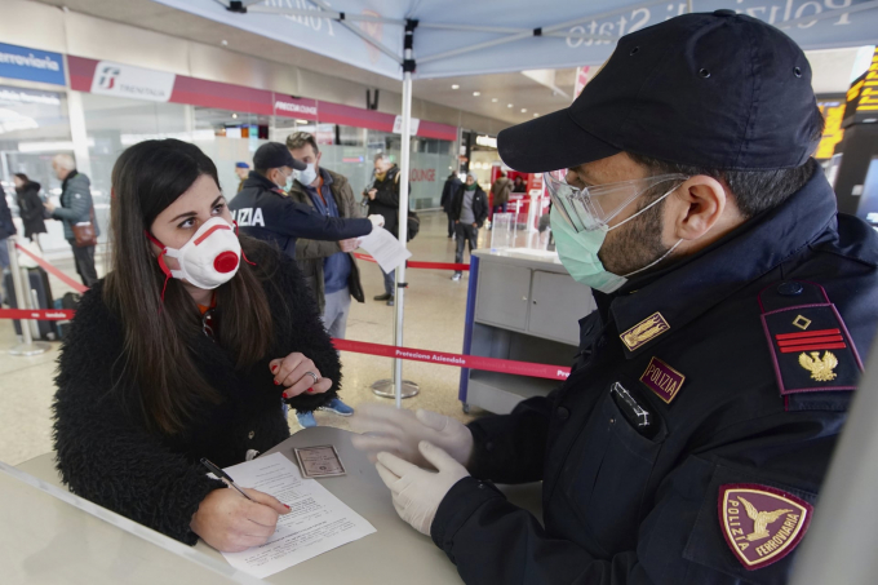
closer to camera (the badge on sleeve at pixel (807, 340) vs the white form at pixel (298, 524)):
The badge on sleeve.
camera depth of the dark blue police cap at pixel (683, 101):
543mm.
the surface at (761, 243) camera distance:
544mm.
the red and white respirator mask at pixel (204, 256) distance from viewpoint:
884mm.
viewer distance to the surface at (854, 258):
525mm.
camera depth of the latex glove at pixel (409, 433):
795mm.
